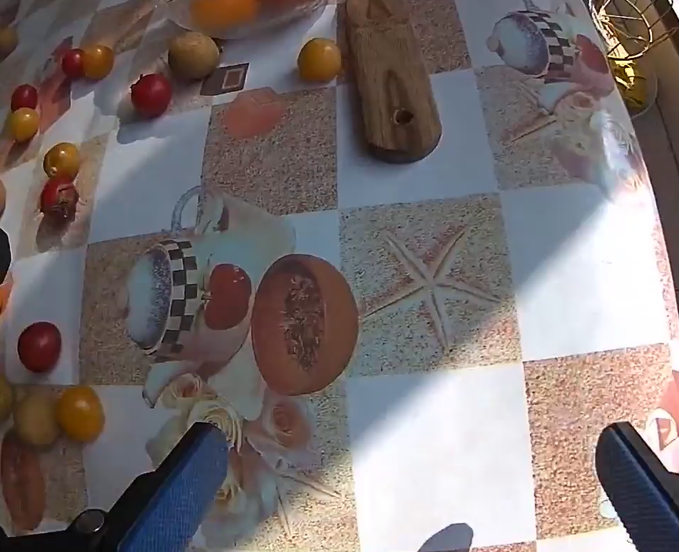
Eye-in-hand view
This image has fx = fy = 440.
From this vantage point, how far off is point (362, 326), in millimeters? 146
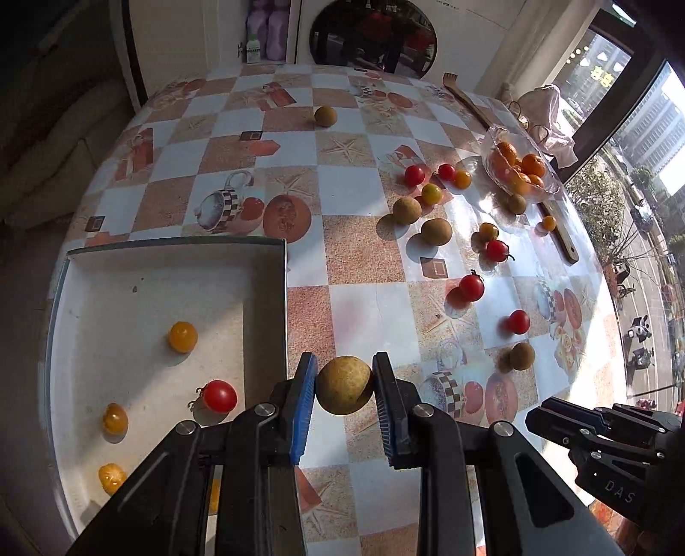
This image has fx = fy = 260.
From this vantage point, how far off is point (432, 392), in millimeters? 181
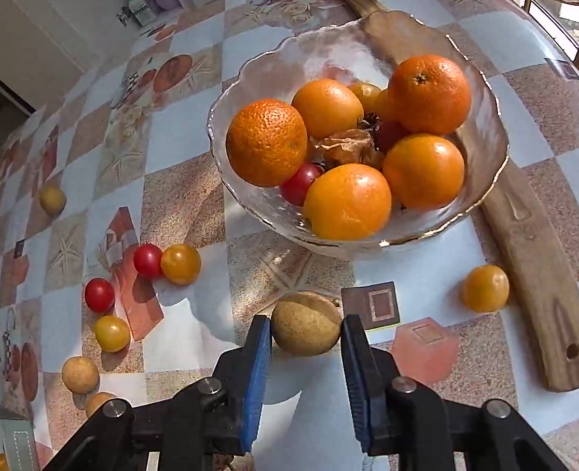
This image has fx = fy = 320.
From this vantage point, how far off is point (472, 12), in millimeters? 172
